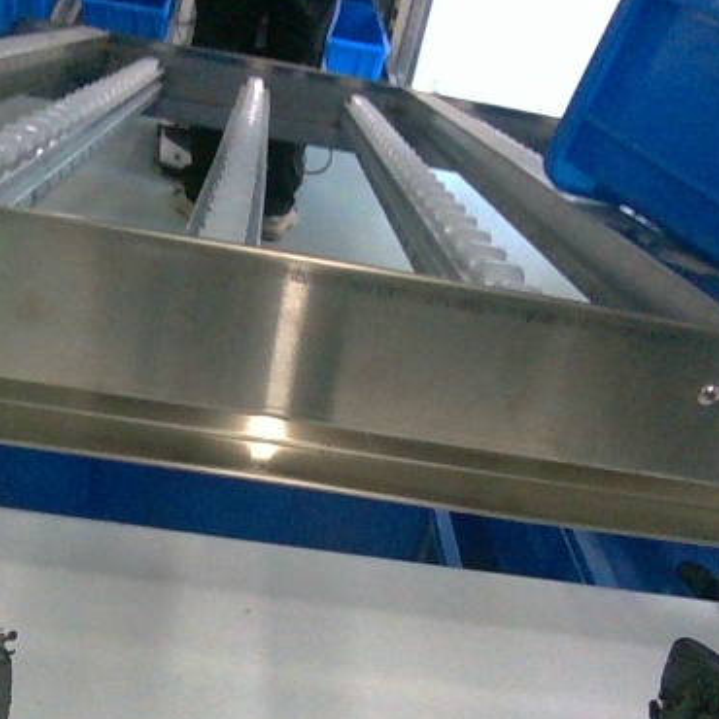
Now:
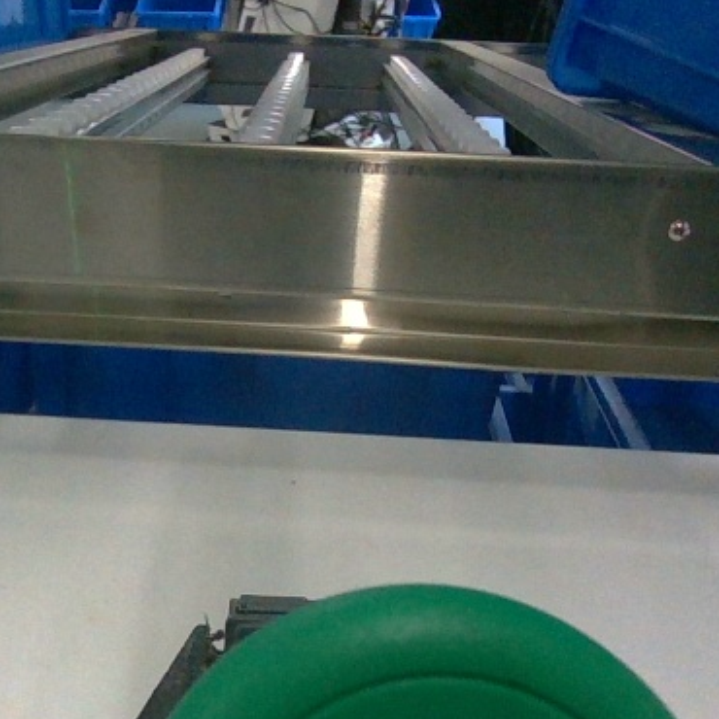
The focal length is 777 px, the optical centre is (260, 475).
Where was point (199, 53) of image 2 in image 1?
[153, 64]
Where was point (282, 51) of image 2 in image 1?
[241, 74]
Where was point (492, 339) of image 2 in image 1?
[488, 480]
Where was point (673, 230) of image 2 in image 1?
[703, 393]
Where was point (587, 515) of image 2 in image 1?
[563, 670]
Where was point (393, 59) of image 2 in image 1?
[354, 99]
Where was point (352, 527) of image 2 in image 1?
[312, 675]
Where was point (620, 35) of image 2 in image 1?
[629, 144]
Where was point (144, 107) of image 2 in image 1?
[96, 127]
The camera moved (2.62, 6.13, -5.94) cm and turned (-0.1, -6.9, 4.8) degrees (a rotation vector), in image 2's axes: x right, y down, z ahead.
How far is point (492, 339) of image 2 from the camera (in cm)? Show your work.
Same point in image 1: (488, 480)
Lens distortion: small
Without the rotation = (488, 480) rotated by (0.1, 6.9, -4.8) degrees = (593, 455)
Shift in y = 455 − 339 = 116 px
Pixels from centre = 455 − 475 = -20 px
Depth = (focal length × move down − pixels from centre × move ahead) ÷ shift = (777 × 6.13 − (-20) × (-5.94)) ÷ 116 = (4763.01 − 118.8) ÷ 116 = 4644.21 ÷ 116 = 40.0 cm
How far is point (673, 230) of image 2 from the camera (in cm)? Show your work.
Same point in image 1: (703, 393)
Lens distortion: small
Without the rotation = (703, 393) rotated by (0.1, 6.9, -4.8) degrees = (827, 341)
Shift in x = 827 − 673 = 154 px
Pixels from centre = 827 − 260 = 567 px
Depth = (focal length × move right − pixels from centre × move ahead) ÷ shift = (777 × 2.62 − 567 × (-5.94)) ÷ 154 = (2035.74 − (-3367.98)) ÷ 154 = 5403.72 ÷ 154 = 35.1 cm
